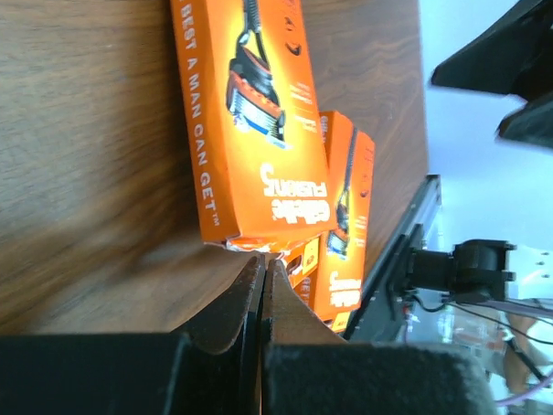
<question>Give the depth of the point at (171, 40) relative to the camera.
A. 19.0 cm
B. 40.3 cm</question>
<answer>A</answer>
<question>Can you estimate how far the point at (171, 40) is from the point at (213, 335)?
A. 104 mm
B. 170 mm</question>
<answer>B</answer>
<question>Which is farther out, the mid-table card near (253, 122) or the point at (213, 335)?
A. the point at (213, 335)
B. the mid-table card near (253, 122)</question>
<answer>B</answer>
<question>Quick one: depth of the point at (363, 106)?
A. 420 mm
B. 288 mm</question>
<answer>A</answer>
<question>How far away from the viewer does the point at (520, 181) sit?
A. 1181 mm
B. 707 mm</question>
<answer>B</answer>
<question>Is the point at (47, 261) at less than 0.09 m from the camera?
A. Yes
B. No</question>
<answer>B</answer>
